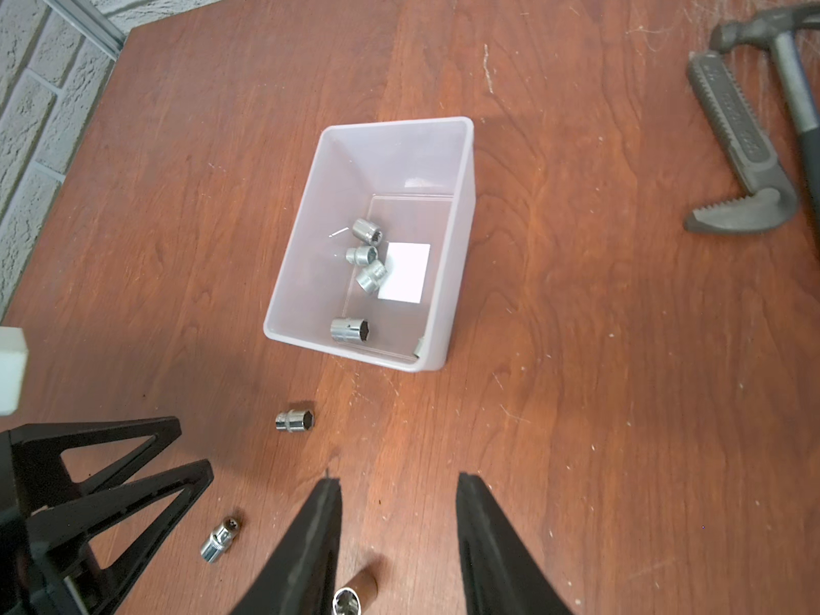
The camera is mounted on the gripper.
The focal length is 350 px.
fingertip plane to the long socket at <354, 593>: 0.05 metres
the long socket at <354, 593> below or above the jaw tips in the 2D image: below
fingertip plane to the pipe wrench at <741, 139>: 0.17 metres
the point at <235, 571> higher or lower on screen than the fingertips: lower
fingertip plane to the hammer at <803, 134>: 0.16 metres
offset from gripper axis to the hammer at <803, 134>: 0.23 metres right and 0.08 metres up
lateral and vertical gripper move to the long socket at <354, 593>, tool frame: 0.03 metres left and 0.15 metres down
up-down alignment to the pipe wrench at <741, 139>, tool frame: 0.08 metres up
